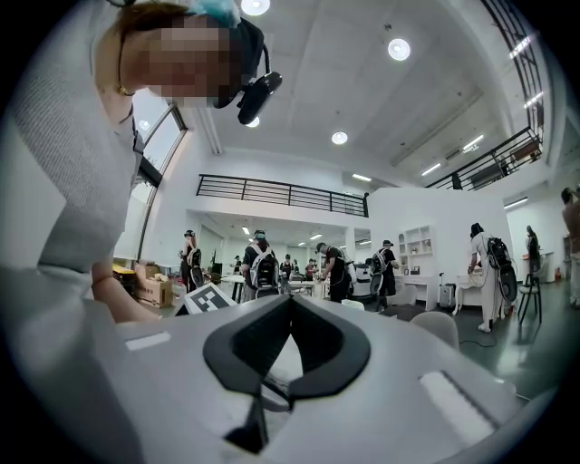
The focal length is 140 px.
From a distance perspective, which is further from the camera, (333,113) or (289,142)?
(289,142)

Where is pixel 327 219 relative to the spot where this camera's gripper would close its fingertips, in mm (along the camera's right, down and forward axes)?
(1130, -321, 4294)

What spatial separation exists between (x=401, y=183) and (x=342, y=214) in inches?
188.17

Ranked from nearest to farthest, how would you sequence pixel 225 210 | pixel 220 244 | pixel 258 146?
pixel 225 210, pixel 258 146, pixel 220 244

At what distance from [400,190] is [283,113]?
4.58 meters

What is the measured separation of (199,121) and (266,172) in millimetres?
2709

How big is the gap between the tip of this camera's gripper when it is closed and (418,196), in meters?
4.27

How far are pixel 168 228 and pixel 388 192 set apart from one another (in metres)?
6.35

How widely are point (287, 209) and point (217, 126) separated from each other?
14.303ft

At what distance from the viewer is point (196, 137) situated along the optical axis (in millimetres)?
3174

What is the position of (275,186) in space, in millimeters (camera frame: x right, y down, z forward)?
(-585, -1412, 4502)

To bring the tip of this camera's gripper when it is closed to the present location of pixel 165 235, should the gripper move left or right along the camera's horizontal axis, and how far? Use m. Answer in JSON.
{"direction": "left", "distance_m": 3.119}

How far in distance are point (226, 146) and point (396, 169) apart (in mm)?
8193

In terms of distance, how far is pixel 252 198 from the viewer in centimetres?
429.8

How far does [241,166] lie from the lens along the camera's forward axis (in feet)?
14.58

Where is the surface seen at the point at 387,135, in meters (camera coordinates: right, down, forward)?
(3.861, -3.799, 4.336)

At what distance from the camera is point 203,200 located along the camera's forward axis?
3.77 m

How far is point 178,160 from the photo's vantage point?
8.825 feet

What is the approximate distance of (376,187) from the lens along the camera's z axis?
22.199ft

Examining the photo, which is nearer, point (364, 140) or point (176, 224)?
point (176, 224)

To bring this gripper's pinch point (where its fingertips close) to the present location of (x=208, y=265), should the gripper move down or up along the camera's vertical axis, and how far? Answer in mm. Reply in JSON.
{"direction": "down", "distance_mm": 1736}

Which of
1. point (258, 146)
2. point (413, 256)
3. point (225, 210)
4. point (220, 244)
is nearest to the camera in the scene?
point (413, 256)

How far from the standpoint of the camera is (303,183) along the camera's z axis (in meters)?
4.76

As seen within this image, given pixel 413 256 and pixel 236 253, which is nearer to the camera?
pixel 413 256

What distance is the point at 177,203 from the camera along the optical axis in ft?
9.85

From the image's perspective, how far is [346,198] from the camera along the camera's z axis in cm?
512.0

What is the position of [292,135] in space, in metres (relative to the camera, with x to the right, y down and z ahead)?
(-0.041, -3.724, 4.912)
